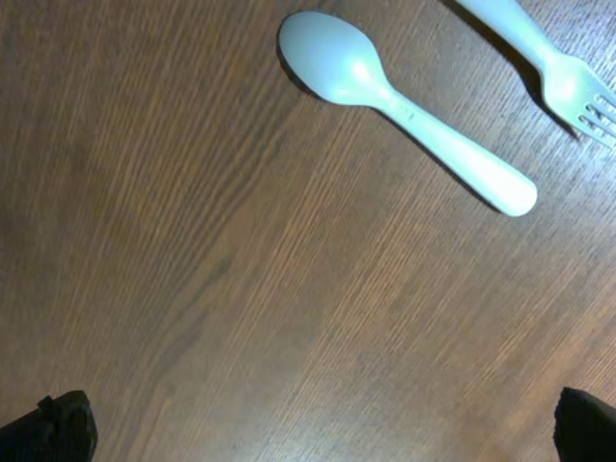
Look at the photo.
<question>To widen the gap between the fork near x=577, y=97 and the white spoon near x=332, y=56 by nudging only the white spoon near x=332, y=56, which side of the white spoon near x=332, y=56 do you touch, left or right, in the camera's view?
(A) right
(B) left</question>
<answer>(A) right</answer>
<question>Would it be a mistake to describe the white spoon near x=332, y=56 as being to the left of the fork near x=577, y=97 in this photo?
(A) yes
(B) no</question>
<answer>(B) no</answer>
